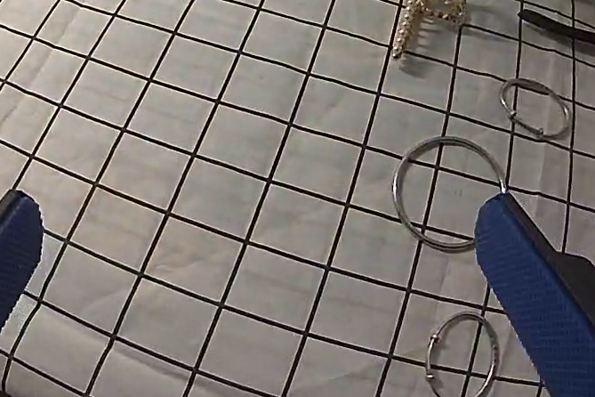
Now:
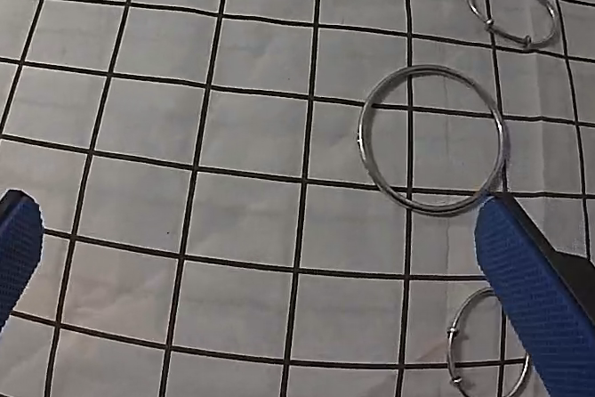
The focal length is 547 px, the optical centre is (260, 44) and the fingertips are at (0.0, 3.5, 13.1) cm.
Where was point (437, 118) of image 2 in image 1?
[455, 178]
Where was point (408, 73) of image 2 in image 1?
[441, 141]
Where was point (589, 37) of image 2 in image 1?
[594, 138]
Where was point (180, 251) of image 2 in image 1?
[246, 238]
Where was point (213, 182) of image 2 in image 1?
[280, 194]
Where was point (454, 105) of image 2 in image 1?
[471, 171]
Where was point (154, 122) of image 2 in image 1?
[244, 142]
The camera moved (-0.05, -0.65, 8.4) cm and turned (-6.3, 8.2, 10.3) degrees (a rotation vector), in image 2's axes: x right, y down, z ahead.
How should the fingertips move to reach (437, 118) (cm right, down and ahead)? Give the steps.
In image 1: (455, 178)
Lens distortion: too large to triangulate
Depth by eye ≈ 24.4 cm
Right of the camera ≈ 8.3 cm
Down from the camera ≈ 3.5 cm
From the fingertips = (right, down, depth) − fingertips = (8.3, 3.5, 24.4) − (0.0, 3.5, 13.1) = (8.3, 0.0, 11.3) cm
Between the fingers? no
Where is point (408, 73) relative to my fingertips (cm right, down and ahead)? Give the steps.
In image 1: (441, 141)
Lens distortion: too large to triangulate
Depth by eye ≈ 25.3 cm
Right of the camera ≈ 7.1 cm
Down from the camera ≈ 1.4 cm
From the fingertips = (right, down, depth) − fingertips = (7.1, 1.4, 25.3) − (0.0, 3.5, 13.1) = (7.1, -2.1, 12.2) cm
Between the fingers? no
